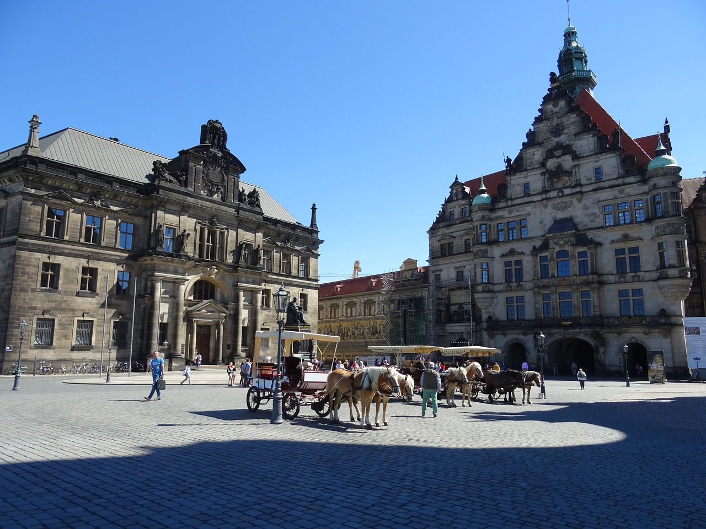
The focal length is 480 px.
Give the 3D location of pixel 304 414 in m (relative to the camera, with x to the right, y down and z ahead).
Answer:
(-1.75, 5.46, 17.36)

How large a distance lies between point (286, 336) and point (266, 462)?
975 centimetres

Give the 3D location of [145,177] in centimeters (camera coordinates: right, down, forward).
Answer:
(-1959, -827, 4522)

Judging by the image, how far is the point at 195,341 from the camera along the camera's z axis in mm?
44375

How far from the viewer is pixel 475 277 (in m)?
55.2

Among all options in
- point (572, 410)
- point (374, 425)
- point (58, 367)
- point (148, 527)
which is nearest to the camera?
point (148, 527)

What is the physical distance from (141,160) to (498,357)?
1671 inches

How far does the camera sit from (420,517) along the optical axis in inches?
242

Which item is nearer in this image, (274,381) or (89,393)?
(274,381)

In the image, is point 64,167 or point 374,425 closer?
point 374,425

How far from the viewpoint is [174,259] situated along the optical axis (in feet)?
138

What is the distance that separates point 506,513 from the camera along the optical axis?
6.42m

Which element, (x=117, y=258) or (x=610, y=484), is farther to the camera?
(x=117, y=258)

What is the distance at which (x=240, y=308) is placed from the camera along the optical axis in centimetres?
4784

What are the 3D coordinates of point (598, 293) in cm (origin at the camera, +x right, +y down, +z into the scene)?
(2400, 289, 4678)

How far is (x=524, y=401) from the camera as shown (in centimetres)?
2280

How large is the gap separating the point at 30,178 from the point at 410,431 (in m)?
35.5

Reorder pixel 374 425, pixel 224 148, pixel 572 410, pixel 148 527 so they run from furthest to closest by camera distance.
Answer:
1. pixel 224 148
2. pixel 572 410
3. pixel 374 425
4. pixel 148 527

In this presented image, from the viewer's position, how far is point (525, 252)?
171 ft

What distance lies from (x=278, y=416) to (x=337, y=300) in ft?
202

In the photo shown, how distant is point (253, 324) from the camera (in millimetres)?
49438

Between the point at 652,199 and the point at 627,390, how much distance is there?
22.5m

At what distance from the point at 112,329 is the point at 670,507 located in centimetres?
4062
